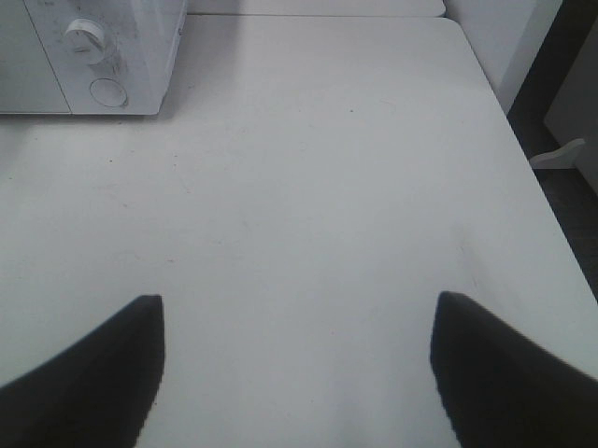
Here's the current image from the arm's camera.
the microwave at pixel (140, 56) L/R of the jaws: left
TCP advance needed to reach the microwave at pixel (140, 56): 37.8 centimeters
